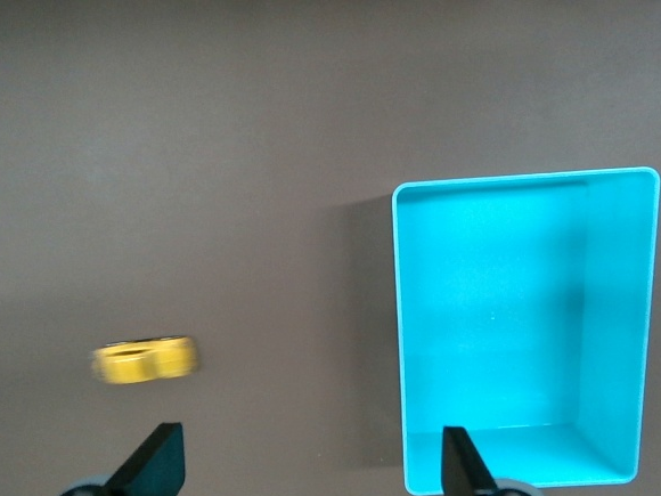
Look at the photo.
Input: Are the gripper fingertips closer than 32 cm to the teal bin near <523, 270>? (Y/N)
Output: N
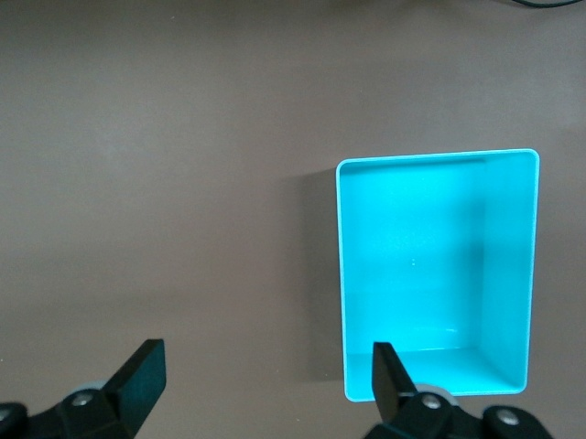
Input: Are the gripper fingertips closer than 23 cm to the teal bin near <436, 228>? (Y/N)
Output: N
